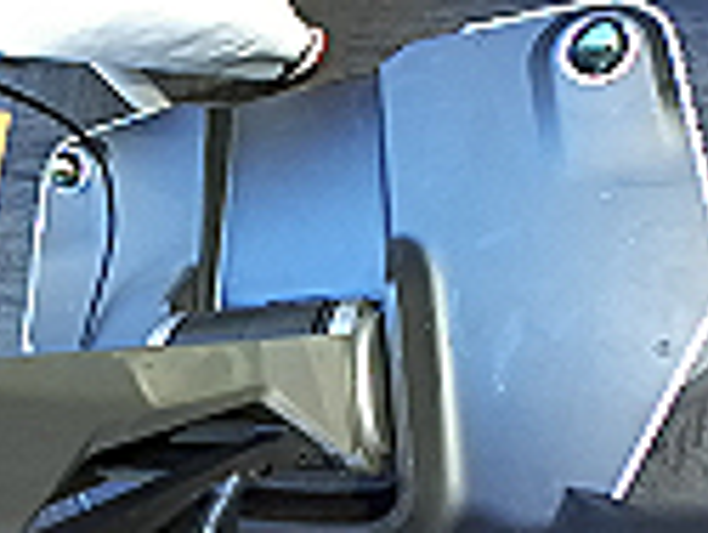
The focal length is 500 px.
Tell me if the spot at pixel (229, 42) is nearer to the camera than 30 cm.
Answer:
no
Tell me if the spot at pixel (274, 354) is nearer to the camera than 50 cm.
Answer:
yes
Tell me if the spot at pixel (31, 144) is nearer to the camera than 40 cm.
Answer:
no
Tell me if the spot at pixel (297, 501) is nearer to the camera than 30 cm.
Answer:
no
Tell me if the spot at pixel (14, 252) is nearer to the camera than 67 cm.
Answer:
no
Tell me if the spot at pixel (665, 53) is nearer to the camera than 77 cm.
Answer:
yes
